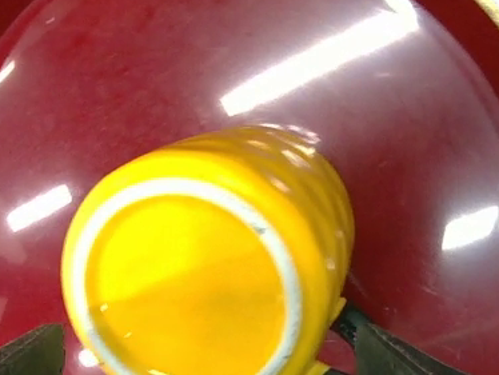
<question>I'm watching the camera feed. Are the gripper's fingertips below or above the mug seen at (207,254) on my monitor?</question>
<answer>below</answer>
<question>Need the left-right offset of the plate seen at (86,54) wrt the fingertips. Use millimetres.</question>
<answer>54 mm to the left</answer>
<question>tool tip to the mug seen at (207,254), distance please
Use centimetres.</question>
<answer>2.3 cm</answer>
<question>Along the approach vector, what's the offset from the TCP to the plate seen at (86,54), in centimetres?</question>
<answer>13.5 cm</answer>
